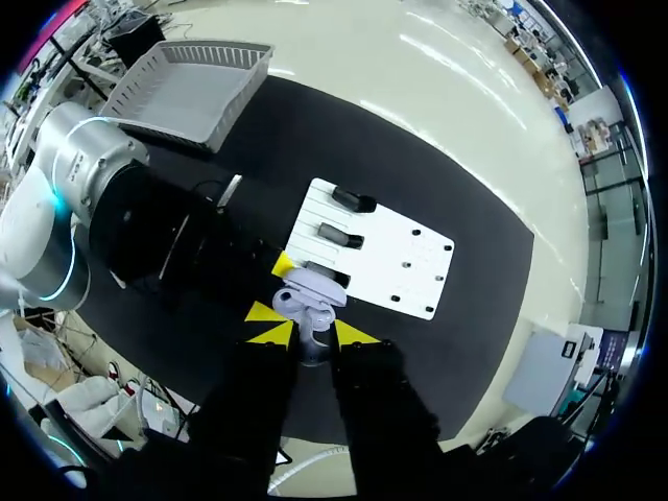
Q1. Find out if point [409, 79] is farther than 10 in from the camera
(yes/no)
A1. yes

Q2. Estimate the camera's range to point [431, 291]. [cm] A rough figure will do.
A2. Roughly 37 cm.

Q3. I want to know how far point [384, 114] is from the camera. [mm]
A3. It's about 381 mm away.

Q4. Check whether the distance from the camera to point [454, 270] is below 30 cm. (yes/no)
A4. no

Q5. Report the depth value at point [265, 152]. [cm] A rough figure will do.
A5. Roughly 34 cm from the viewpoint.

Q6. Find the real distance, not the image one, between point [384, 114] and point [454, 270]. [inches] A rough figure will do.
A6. It's about 14 in.

